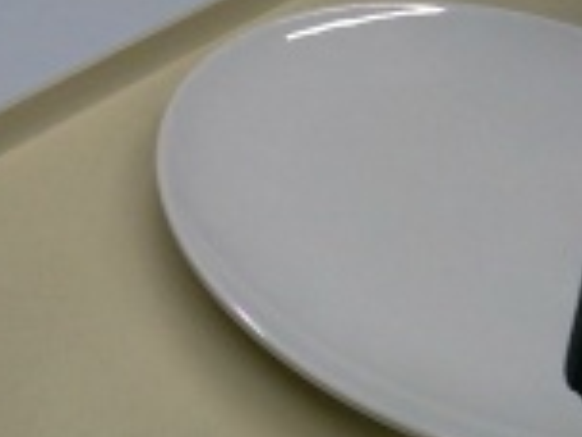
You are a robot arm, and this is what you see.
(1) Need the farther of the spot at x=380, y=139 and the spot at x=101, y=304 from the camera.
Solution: The spot at x=380, y=139
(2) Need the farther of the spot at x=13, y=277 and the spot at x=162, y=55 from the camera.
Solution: The spot at x=162, y=55
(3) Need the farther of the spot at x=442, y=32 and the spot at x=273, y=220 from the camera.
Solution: The spot at x=442, y=32
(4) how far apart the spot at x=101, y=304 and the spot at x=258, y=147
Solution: 3.4 in
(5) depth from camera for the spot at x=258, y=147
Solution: 11.2 in
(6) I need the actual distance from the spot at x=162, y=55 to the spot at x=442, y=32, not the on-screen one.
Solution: 4.6 in
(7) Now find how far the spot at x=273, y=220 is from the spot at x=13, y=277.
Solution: 3.2 in
